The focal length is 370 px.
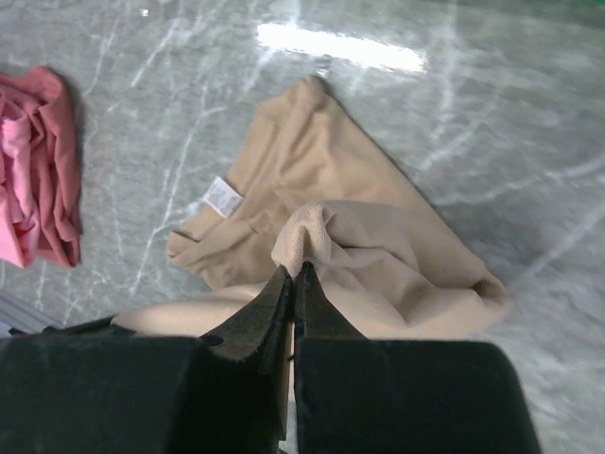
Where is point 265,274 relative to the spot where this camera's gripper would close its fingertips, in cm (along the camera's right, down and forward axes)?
(-3.7, 2.9, 20.4)

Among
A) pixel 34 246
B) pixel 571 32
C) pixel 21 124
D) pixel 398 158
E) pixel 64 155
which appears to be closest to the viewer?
pixel 571 32

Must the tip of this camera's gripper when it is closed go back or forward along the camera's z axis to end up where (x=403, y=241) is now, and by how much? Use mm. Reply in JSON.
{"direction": "forward", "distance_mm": 78}

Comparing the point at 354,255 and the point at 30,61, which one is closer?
the point at 354,255

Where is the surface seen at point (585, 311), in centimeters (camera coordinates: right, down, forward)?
(19.5, 6.1, 26.0)

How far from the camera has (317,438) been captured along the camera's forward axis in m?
0.028

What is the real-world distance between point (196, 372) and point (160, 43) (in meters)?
0.363

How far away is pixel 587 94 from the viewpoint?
222mm

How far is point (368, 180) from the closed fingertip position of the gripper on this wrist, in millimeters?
149

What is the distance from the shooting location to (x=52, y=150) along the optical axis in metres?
0.394

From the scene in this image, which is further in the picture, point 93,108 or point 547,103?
point 93,108

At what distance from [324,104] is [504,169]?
13.6 centimetres

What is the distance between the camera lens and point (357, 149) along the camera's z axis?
0.921 ft

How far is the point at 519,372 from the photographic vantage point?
29.3 centimetres

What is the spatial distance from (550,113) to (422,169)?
86 mm

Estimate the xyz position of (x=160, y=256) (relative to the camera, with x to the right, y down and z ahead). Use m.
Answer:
(-0.168, 0.035, 0.414)

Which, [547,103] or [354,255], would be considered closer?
[354,255]

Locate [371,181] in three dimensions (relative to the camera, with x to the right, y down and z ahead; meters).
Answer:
(0.046, -0.033, 0.279)

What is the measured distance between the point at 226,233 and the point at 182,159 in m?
0.083

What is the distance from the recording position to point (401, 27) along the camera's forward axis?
249 millimetres

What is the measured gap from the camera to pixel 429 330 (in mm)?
252

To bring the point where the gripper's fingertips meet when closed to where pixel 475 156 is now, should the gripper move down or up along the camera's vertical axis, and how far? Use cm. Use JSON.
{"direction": "up", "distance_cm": 6.6}

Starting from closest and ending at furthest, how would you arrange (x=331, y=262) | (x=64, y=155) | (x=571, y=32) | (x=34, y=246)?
(x=331, y=262)
(x=571, y=32)
(x=64, y=155)
(x=34, y=246)

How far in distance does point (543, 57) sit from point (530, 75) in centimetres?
1.1

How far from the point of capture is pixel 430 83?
25.3 centimetres

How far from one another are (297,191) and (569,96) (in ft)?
0.643

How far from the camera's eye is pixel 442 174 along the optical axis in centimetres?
26.9
